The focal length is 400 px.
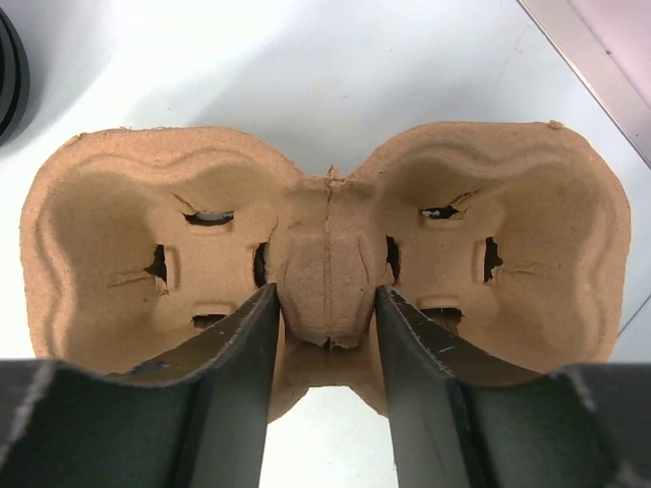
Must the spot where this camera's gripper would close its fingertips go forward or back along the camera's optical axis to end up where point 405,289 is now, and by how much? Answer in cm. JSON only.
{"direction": "forward", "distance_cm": 2.5}

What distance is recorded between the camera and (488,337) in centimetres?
16.9

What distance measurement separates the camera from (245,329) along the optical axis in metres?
0.097

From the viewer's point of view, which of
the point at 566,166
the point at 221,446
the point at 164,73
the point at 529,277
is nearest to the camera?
the point at 221,446

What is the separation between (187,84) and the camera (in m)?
0.197

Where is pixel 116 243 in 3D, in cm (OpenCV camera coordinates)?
(-8.3, -0.1, 15.3)

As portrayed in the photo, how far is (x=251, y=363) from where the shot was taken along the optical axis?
3.59 inches

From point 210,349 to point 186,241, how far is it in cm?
9.5

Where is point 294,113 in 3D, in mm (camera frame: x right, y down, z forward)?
(-18, -69, 204)

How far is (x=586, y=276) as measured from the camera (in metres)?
0.143

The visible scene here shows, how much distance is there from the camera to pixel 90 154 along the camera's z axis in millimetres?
127

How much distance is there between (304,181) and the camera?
13.1 centimetres

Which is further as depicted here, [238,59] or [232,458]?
[238,59]

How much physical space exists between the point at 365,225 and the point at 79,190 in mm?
98

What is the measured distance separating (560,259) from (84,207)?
17.5cm

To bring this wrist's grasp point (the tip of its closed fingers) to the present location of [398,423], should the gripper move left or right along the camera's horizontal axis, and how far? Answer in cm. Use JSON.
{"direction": "right", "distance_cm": 1.8}

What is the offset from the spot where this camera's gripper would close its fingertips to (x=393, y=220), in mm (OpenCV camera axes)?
(27, -28, 12)

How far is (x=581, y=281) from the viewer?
14.4 centimetres

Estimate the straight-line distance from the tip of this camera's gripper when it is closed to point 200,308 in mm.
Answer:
61

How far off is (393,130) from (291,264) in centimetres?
11.0

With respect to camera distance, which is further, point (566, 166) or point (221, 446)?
point (566, 166)

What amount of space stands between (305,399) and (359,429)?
0.037m

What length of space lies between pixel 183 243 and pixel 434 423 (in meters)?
0.137

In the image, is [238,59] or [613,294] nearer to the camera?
[613,294]

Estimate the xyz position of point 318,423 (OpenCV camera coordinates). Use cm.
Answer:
(-0.6, 10.0, 22.4)

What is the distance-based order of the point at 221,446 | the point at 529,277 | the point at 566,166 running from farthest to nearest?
the point at 529,277 > the point at 566,166 > the point at 221,446

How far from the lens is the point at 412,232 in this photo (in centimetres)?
16.9
